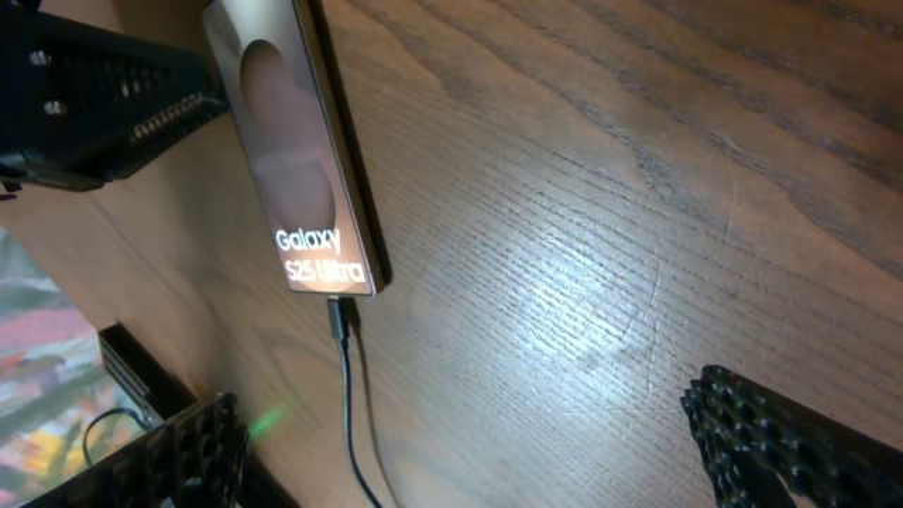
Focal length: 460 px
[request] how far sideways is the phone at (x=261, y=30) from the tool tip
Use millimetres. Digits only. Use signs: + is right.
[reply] -89
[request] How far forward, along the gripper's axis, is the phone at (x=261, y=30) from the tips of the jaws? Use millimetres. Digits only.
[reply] 167
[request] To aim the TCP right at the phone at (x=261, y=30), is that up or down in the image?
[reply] up
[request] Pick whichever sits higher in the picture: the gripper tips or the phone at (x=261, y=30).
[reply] the phone at (x=261, y=30)
